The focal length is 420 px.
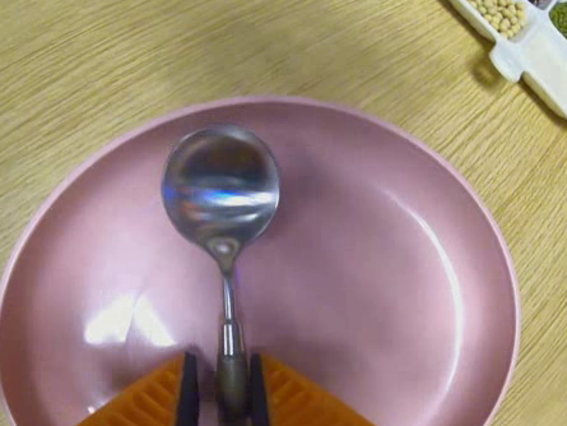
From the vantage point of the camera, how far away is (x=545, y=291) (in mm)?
202

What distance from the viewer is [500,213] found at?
8.01 inches

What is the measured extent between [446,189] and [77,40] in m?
0.194

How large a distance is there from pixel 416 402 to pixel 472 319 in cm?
4.9

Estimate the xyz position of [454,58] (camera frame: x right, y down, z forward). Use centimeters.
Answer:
(10.5, -10.3, 21.9)

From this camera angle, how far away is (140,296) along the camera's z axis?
0.152 meters

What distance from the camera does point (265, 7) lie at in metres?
0.200

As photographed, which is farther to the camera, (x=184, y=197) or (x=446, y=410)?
(x=446, y=410)

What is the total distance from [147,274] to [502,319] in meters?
0.153

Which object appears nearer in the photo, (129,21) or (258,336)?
(258,336)

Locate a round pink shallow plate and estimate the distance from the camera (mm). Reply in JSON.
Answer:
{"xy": [418, 279], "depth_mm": 174}

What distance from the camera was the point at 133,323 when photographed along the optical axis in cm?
15.0

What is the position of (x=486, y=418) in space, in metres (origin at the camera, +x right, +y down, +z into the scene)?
(0.091, 0.102, 0.145)

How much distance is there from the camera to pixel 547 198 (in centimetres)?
21.3

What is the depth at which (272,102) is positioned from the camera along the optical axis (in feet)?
0.478

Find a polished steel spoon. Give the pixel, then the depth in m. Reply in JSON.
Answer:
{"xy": [222, 228], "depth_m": 0.144}

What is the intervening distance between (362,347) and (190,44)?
0.590 ft

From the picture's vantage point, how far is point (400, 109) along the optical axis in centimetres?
20.2

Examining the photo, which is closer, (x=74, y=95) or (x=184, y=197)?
(x=184, y=197)
